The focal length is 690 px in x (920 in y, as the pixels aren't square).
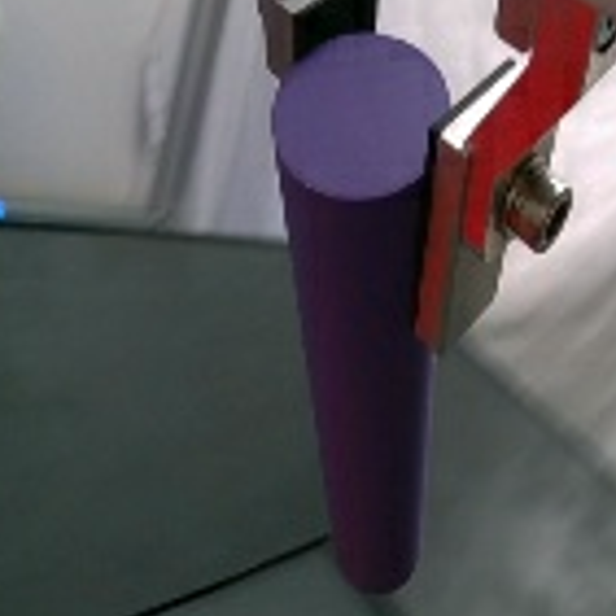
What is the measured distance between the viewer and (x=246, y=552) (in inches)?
21.79

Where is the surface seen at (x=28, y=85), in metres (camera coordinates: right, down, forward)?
(-0.374, -0.223, 0.952)

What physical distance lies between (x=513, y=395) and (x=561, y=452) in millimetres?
61

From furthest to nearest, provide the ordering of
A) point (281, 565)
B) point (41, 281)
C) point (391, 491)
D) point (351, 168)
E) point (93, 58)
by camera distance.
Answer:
point (93, 58) > point (281, 565) > point (41, 281) > point (391, 491) > point (351, 168)

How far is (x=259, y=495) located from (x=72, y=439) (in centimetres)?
16.9

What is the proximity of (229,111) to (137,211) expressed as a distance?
22.0 cm

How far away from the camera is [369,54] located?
0.13 metres

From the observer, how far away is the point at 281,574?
57.6cm

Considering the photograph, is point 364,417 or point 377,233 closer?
point 377,233

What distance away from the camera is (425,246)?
120mm

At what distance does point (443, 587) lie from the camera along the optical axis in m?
0.58

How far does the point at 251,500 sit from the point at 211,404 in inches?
2.76

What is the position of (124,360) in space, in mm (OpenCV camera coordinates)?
(-132, 29, 500)

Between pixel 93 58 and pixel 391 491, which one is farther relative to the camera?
pixel 93 58

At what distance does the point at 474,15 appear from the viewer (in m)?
0.78

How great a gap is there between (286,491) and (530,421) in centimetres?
23.3

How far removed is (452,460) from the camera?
628mm

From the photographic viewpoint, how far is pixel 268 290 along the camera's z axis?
61.7 centimetres

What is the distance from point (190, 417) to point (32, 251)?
0.481 feet

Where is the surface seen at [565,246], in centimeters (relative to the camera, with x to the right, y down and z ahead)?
(26.3, -4.6, 68.9)

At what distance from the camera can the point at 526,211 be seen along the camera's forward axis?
105 mm

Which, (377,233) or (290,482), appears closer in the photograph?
(377,233)

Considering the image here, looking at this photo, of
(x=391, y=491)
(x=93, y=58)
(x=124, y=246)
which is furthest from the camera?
(x=93, y=58)
